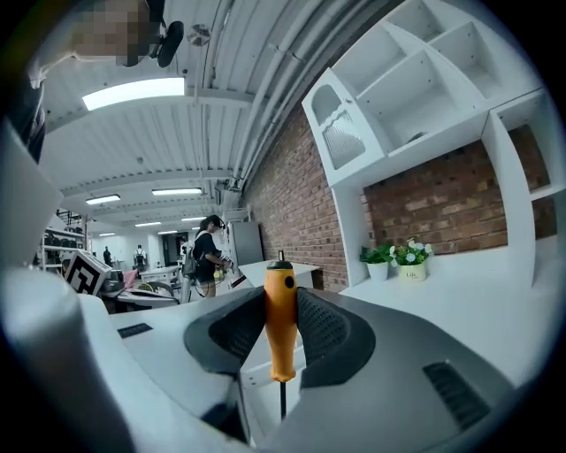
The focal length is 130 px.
> Point to the upright screwdriver, then give the depth in feet.
[279, 310], 0.3ft
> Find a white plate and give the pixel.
I can't see the white plate here.
